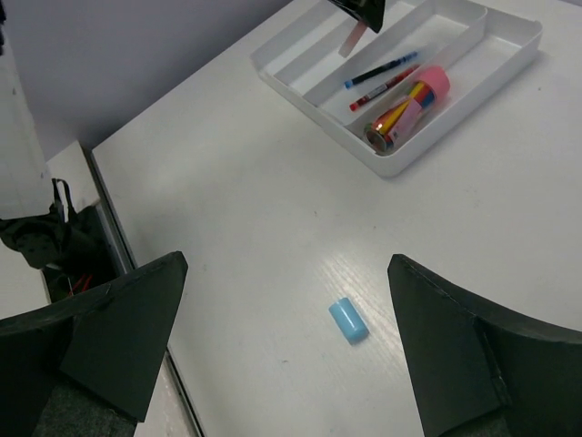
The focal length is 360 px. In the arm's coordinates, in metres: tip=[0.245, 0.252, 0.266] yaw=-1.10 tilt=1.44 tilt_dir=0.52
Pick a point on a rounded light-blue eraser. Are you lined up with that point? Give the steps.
Rounded light-blue eraser: pixel (355, 330)
Where the gripper would land, going straight down: (371, 363)
Gap right in the picture ≈ -0.011 m
Gap up in the picture ≈ 0.029 m
Picture right, in the arm's axes = (cos(yaw), sin(yaw)) = (cos(-1.10), sin(-1.10)) = (0.454, -0.891)
Picture up, in the arm's axes = (-sin(yaw), cos(yaw)) = (0.891, 0.454)
Move = gap right × picture right + gap up × picture up = -0.011 × (0.454, -0.891) + 0.029 × (0.891, 0.454) = (0.021, 0.023) m
New position = tip + move = (0.245, 0.252) + (0.021, 0.023) = (0.266, 0.275) m
Distance to move = √(0.021² + 0.023²) = 0.031 m
Lined up (within 0.02 m)? 0.031 ≥ 0.02, so no
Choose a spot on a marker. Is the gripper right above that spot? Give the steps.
Marker: pixel (396, 79)
Where the gripper would land, going straight down: (371, 363)
Gap right in the picture ≈ 0.076 m
Gap up in the picture ≈ 0.369 m
Picture right, in the arm's axes = (cos(yaw), sin(yaw)) = (cos(-1.10), sin(-1.10)) = (0.454, -0.891)
Picture up, in the arm's axes = (-sin(yaw), cos(yaw)) = (0.891, 0.454)
Move = gap right × picture right + gap up × picture up = 0.076 × (0.454, -0.891) + 0.369 × (0.891, 0.454) = (0.363, 0.100) m
New position = tip + move = (0.245, 0.252) + (0.363, 0.100) = (0.608, 0.352) m
Distance to move = √(0.363² + 0.100²) = 0.377 m
Lined up (within 0.02 m)? 0.377 ≥ 0.02, so no
